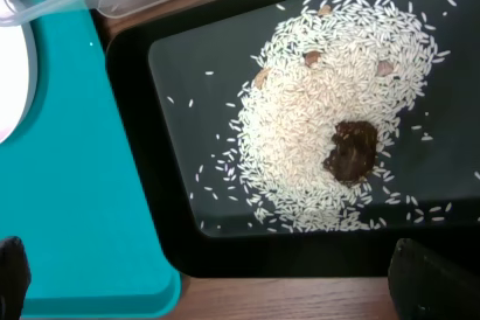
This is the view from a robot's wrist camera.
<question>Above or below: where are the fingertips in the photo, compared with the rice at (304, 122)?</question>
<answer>In the photo, the fingertips are below the rice at (304, 122).</answer>
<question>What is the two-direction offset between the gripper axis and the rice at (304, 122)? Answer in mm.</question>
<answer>To line the gripper up with the rice at (304, 122) in its own frame, it should move 66 mm to the right and 39 mm down.</answer>
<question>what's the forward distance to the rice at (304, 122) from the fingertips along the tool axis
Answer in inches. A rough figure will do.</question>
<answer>The rice at (304, 122) is 7 in ahead.</answer>
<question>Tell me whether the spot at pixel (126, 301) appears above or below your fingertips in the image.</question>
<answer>In the image, the spot at pixel (126, 301) is below the fingertips.</answer>
